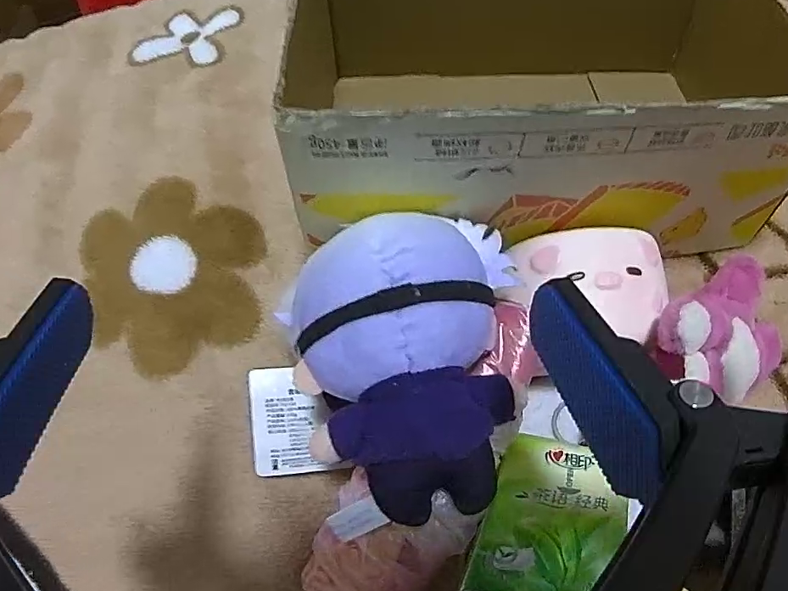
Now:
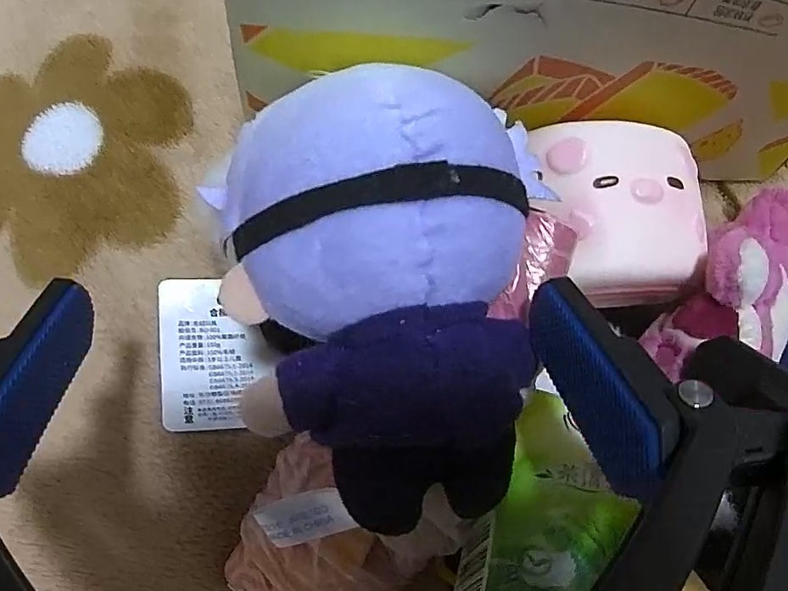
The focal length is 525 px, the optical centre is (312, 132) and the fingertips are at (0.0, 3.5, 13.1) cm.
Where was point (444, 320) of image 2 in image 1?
[424, 380]
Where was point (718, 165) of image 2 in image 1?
[694, 241]
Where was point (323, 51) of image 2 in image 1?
[356, 207]
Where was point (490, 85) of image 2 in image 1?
[484, 216]
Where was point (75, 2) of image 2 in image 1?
[158, 145]
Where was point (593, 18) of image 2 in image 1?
[549, 167]
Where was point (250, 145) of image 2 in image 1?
[304, 280]
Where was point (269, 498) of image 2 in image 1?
[332, 515]
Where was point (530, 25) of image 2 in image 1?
[503, 177]
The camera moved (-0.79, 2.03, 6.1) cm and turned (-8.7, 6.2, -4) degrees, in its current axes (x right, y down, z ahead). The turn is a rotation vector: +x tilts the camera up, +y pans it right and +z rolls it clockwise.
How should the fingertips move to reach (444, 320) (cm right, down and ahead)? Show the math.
Same point in image 1: (424, 380)
Lens distortion: too large to triangulate
Depth by eye ≈ 9.1 cm
Right of the camera ≈ 2.4 cm
Down from the camera ≈ 3.5 cm
Offset = (right, down, depth) − fingertips = (2.4, 3.5, 9.1) − (0.0, 3.5, 13.1) = (2.4, 0.0, -4.0) cm
Is that point where the fingertips would close? maybe
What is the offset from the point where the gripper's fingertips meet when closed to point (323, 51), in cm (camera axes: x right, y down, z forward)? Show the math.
Same point in image 1: (356, 207)
Lens distortion: small
With the camera's turn undone = (356, 207) rotated by (8.7, -6.2, 4) degrees = (296, 128)
Parallax in y = 128 − 51 = 77 px
Pixels from centre = 128 − 132 = -4 px
Depth = (focal length × move down − pixels from centre × move ahead) ÷ parallax = (525 × 2.03 − (-4) × 6.1) ÷ 77 = (1065.75 − (-24.4)) ÷ 77 = 1090.15 ÷ 77 = 14.2 cm
Right of the camera = (x − centre x) × depth ÷ focal length = (323 − 312) × 14.2 ÷ 525 = 0.3 cm
Down from the camera = (y − centre y) × depth ÷ focal length = (51 − 132) × 14.2 ÷ 525 = -2.2 cm
Offset = (right, down, depth) − fingertips = (0.3, -2.2, 14.2) − (0.0, 3.5, 13.1) = (0.3, -5.7, 1.1) cm
Is that point where the fingertips would close? no
